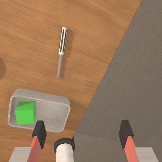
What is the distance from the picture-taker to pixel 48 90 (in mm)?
432

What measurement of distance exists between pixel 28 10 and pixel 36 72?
0.557 feet

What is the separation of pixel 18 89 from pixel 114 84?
1.264 meters

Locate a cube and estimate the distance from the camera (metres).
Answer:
(25, 112), 0.390 metres

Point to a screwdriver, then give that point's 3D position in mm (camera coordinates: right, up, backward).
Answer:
(61,47), at (-54, 94, -368)

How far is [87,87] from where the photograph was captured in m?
0.450

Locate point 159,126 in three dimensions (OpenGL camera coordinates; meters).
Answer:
(1.192, -0.691, -1.937)

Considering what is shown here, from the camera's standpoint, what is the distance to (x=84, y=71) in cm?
42.5

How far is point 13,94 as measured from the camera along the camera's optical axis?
15.14 inches

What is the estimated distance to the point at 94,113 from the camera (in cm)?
164.9

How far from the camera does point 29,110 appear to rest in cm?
39.0

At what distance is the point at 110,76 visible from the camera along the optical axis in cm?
146.8

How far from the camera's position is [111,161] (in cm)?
212.5

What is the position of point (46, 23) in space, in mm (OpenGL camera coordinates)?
(-93, 155, -352)

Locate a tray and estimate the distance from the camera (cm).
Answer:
(44,109), 45.6 cm
